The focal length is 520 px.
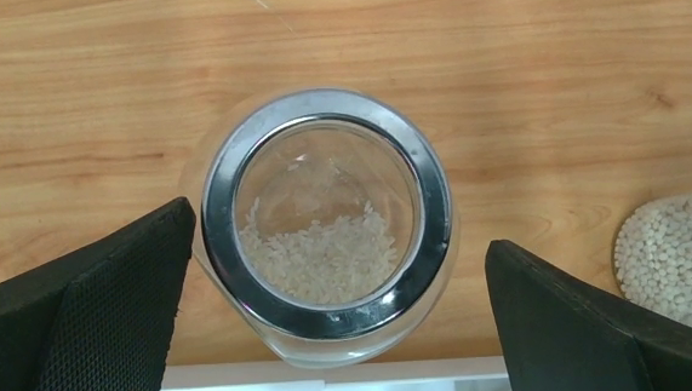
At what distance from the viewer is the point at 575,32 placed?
0.877 feet

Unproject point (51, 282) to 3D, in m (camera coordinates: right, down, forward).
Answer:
(-0.053, 0.016, 0.093)

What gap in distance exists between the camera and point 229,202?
139mm

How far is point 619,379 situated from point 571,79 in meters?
0.22

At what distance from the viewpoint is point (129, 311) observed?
10.6 cm

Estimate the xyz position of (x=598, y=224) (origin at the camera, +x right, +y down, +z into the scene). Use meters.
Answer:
(0.124, 0.014, 0.258)

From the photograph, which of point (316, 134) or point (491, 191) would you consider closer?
point (316, 134)

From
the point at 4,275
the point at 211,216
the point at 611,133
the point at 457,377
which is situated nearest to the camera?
the point at 211,216

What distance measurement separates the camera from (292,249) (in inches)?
9.20

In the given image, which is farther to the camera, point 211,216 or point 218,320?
point 218,320

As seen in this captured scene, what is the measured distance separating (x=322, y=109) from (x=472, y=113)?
0.440 feet

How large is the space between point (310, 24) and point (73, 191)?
0.446 ft

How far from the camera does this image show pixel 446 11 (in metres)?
0.26

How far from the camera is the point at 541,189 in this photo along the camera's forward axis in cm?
25.7

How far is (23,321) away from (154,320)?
0.164 feet

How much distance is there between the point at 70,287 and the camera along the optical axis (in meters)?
0.09

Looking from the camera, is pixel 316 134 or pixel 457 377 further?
pixel 457 377

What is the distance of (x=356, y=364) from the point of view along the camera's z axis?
0.22m

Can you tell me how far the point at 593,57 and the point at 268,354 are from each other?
218mm

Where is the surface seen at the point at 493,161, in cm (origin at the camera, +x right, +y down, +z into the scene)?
(7.2, -1.7, 25.6)

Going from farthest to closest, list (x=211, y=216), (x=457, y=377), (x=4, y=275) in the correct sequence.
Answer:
(x=4, y=275) → (x=457, y=377) → (x=211, y=216)

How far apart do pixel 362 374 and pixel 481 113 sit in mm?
136

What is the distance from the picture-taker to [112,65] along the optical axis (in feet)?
0.80
